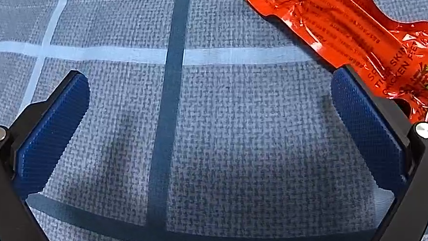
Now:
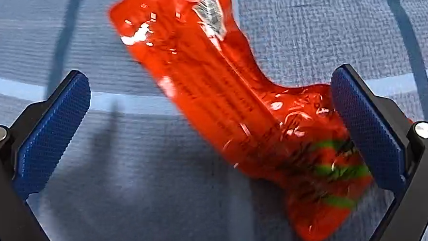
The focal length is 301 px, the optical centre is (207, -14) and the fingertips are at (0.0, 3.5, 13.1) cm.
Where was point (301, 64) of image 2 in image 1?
[399, 14]
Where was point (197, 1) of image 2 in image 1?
out of view
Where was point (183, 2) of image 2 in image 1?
out of view
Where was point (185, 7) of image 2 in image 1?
out of view
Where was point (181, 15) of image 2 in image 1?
out of view
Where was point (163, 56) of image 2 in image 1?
[290, 9]
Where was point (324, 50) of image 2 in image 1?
[415, 2]
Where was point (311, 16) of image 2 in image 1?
out of view
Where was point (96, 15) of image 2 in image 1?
out of view
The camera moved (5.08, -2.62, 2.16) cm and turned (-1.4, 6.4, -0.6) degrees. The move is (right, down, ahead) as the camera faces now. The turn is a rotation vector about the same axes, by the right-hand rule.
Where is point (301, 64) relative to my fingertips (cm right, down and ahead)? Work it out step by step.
Match in image 1: (399, 14)
Lens distortion: large, but it mostly cancels out here
Without the rotation = (399, 14) rotated by (1.4, -6.4, 0.6) degrees = (354, 7)
Shift in y = 7 − 64 = -57 px
Pixels from centre = 7 − (-14) = 21 px
Depth = (focal length × move down − pixels from centre × move ahead) ÷ shift = (301 × (-2.62) − 21 × 2.16) ÷ (-57) = (-788.62 − 45.36) ÷ (-57) = -833.98 ÷ (-57) = 14.6 cm
Right of the camera ≈ 4.8 cm
Down from the camera ≈ 4.0 cm
From the fingertips = (right, down, depth) − fingertips = (4.8, 4.0, 14.6) − (0.0, 3.5, 13.1) = (4.8, 0.5, 1.5) cm
If I closed now, would that point be between the fingertips? maybe
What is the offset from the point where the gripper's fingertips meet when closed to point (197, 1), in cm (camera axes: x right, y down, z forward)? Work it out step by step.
Match in image 1: out of view, so can't triangulate
Depth ≈ 15.9 cm
Right of the camera = (x − centre x) × depth ÷ focal length = (197 − 207) × 15.9 ÷ 301 = -0.5 cm
Down from the camera = (y − centre y) × depth ÷ focal length = (1 − (-14)) × 15.9 ÷ 301 = 0.8 cm
From the fingertips = (right, down, depth) − fingertips = (-0.5, 0.8, 15.9) − (0.0, 3.5, 13.1) = (-0.5, -2.7, 2.8) cm
If I closed now, would that point be between the fingertips? no
